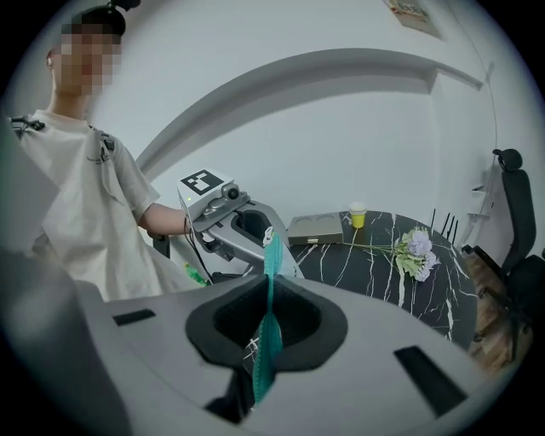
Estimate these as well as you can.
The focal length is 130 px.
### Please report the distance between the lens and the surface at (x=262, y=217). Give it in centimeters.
Around 18.6 centimeters

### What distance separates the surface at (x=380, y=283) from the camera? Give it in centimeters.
Around 26.9 centimeters

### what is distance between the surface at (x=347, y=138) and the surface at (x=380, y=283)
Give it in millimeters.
Around 622 millimeters

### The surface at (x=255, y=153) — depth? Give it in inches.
Around 25.2 inches

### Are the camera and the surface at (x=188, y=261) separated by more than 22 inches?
Yes

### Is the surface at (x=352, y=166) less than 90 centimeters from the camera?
Yes

